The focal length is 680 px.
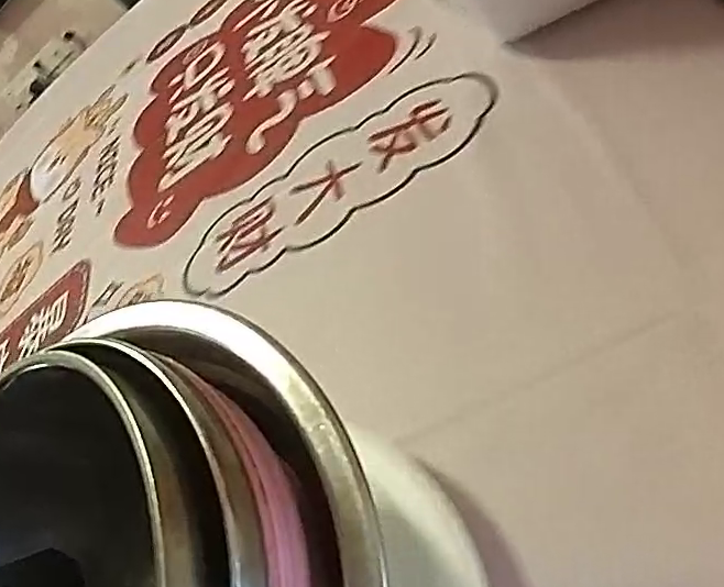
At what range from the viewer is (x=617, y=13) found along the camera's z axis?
1.105 feet

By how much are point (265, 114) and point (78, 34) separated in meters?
2.037

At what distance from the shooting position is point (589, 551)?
198mm

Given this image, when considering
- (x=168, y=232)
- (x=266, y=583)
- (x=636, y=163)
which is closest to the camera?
(x=266, y=583)

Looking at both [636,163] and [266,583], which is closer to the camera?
[266,583]

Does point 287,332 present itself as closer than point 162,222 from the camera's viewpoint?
Yes

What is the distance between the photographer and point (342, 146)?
40.4 centimetres

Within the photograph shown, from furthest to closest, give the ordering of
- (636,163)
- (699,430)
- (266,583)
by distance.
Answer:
(636,163)
(699,430)
(266,583)

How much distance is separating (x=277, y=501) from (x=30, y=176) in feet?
2.700

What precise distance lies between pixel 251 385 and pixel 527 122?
24.7 centimetres

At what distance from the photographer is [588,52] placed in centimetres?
33.2

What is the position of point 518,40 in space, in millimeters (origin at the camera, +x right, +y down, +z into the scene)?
(94, -151, 370)

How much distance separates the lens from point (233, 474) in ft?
0.348

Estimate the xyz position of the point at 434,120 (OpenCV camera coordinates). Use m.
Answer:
(0.042, -0.098, 0.369)

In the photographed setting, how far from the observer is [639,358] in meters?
0.228

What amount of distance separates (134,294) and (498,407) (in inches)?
11.67

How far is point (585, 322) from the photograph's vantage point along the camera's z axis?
24.8cm

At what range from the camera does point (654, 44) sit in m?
0.310

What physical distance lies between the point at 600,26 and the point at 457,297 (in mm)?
186

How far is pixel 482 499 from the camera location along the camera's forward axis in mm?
230

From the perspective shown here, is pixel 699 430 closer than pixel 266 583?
No

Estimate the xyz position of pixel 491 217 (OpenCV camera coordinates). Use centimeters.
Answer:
(5.9, -3.6, 30.5)

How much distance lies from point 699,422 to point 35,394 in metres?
0.199
